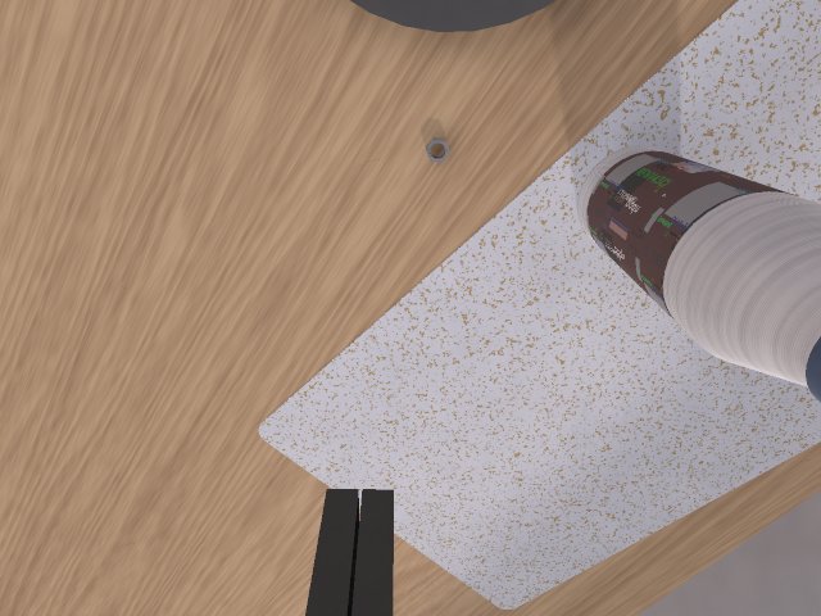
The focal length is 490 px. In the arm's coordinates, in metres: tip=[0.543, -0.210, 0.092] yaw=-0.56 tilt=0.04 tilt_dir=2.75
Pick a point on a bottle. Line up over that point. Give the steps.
Bottle: pixel (715, 256)
Spot straight below the gripper: (396, 237)
Offset right in the picture ≈ 0.088 m
Offset up in the picture ≈ 0.033 m, ignoring height (the point only appears below the landing spot because of the viewpoint)
Picture right, in the arm's axes = (cos(yaw), sin(yaw)) = (cos(-0.56), sin(-0.56)) = (0.847, -0.531)
Picture up, in the arm's axes = (-sin(yaw), cos(yaw)) = (0.531, 0.847)
Move = offset right · picture right + offset up · picture up = 0.088 · (0.847, -0.531) + 0.033 · (0.531, 0.847) = (0.092, -0.019) m
Goal = tip + move = (0.543, -0.210) + (0.092, -0.019) = (0.635, -0.229) m
Length of the move = √(0.092² + (-0.019)²) = 0.094 m
Lined up before moving (within 0.02 m)? 0.094 ≥ 0.02, so no
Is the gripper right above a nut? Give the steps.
Nut: pixel (438, 158)
Spot straight below the gripper: (396, 237)
Offset right in the picture ≈ 0.018 m
Offset up in the picture ≈ 0.039 m
Picture right, in the arm's axes = (cos(yaw), sin(yaw)) = (cos(-0.56), sin(-0.56)) = (0.847, -0.531)
Picture up, in the arm's axes = (-sin(yaw), cos(yaw)) = (0.531, 0.847)
Move = offset right · picture right + offset up · picture up = 0.018 · (0.847, -0.531) + 0.039 · (0.531, 0.847) = (0.036, 0.023) m
Goal = tip + move = (0.543, -0.210) + (0.036, 0.023) = (0.579, -0.187) m
Length of the move = √(0.036² + 0.023²) = 0.043 m
Lined up (within 0.02 m)? 0.043 ≥ 0.02, so no
